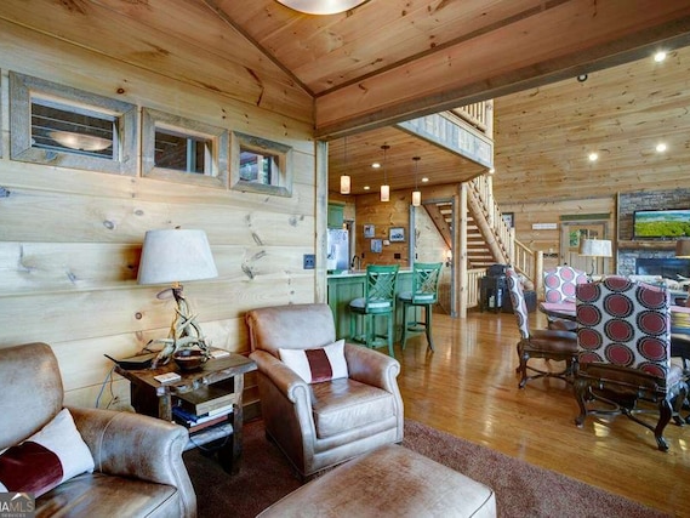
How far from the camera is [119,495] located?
127cm

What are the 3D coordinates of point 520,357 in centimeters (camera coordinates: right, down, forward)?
(166, 93, 350)

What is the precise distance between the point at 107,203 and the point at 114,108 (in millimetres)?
528

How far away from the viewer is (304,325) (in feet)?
8.84

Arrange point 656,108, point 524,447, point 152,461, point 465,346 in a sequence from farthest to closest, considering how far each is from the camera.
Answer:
point 656,108 → point 465,346 → point 524,447 → point 152,461

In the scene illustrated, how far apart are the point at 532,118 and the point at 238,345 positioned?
24.7ft

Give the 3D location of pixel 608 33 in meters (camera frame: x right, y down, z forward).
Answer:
(1.23, -1.06, 1.74)

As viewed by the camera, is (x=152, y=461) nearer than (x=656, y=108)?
Yes

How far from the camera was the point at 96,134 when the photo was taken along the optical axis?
222cm

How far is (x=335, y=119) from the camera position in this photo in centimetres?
298

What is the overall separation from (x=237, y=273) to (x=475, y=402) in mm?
2266

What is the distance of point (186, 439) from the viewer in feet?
4.75

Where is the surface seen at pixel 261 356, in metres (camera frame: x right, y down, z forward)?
(-0.54, 0.62, 2.38)

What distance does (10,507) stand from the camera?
3.77 feet

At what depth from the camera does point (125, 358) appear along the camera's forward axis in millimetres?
2080

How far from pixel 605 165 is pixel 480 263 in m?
3.28

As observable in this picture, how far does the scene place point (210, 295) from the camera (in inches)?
98.9

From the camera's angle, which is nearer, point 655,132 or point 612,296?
point 612,296

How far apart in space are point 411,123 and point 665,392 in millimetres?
3099

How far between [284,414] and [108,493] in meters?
0.94

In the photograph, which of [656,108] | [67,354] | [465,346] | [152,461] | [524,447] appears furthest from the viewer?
[656,108]

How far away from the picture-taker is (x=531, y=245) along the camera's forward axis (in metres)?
9.55
